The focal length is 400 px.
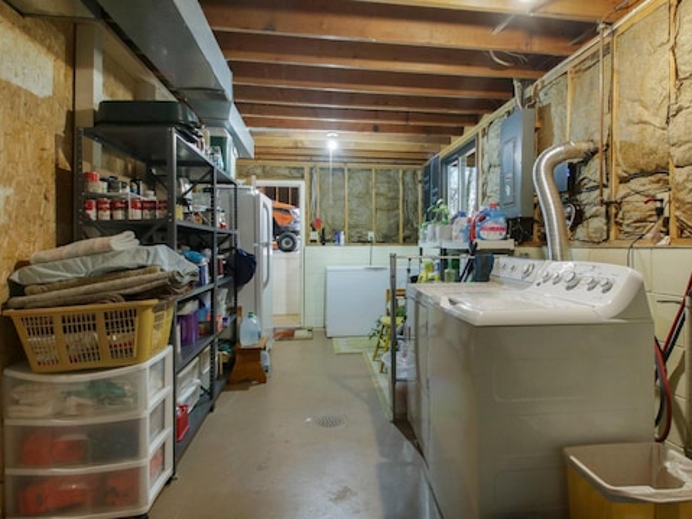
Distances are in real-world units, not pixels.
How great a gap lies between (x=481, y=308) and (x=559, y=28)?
2.07 meters

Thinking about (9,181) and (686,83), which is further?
(9,181)

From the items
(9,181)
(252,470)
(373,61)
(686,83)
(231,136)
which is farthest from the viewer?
(231,136)

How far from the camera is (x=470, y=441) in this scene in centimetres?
130

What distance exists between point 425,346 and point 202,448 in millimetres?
1506

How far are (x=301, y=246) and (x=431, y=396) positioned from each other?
162 inches

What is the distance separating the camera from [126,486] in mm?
1803

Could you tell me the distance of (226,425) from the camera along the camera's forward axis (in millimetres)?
2754

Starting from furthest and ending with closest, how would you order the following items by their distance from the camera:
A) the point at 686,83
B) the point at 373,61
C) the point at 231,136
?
1. the point at 231,136
2. the point at 373,61
3. the point at 686,83

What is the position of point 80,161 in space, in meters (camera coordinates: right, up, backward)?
(-1.32, 0.50, -2.14)

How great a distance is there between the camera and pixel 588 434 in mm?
1283

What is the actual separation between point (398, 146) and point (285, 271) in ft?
7.72

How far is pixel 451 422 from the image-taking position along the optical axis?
150 centimetres

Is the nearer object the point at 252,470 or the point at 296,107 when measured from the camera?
the point at 252,470

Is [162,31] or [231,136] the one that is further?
[231,136]

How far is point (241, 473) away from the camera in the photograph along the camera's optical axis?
7.13ft

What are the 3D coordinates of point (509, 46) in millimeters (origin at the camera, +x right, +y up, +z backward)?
(1035, 1337, -2405)

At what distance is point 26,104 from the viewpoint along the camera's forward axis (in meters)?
1.87

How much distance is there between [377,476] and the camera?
2.09 metres

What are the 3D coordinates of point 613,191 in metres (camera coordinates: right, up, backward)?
(1.43, 0.36, -1.98)

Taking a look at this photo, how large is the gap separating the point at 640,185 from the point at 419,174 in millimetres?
4276

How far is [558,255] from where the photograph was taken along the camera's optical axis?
213cm

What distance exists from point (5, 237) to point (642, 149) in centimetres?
285
